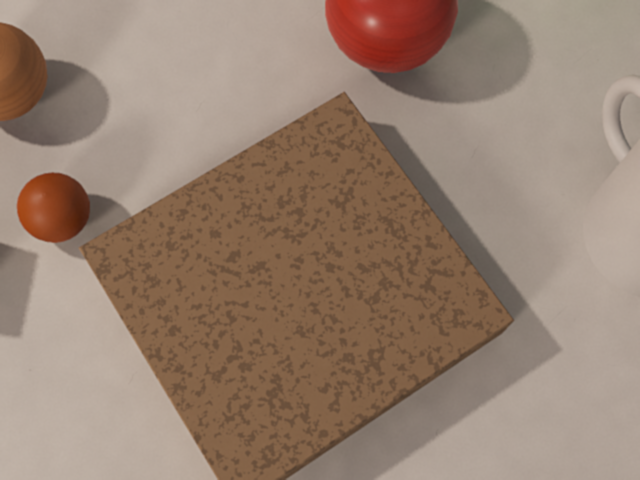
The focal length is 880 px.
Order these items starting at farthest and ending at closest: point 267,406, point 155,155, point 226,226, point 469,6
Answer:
point 469,6, point 155,155, point 226,226, point 267,406

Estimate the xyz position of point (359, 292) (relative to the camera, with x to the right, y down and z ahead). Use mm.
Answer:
(21, 28, 470)

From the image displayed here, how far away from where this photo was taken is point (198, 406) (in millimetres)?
450

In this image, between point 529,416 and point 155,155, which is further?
point 155,155

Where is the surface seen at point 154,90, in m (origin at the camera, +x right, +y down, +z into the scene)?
(-0.102, -0.092, 0.545)

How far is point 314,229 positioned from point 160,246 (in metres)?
0.084

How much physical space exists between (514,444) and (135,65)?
1.047ft

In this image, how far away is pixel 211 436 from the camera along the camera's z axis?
0.445m

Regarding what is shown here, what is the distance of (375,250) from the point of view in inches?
18.79

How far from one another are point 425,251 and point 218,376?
0.129 m

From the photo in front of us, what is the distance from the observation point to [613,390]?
0.489 m

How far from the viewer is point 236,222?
0.482m

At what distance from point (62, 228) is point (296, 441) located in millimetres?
173

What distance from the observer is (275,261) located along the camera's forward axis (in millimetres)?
475

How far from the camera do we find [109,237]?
0.478m

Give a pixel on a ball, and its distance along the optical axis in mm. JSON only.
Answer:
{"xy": [53, 207], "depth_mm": 479}

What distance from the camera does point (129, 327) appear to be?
0.463m

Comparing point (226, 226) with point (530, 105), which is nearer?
point (226, 226)
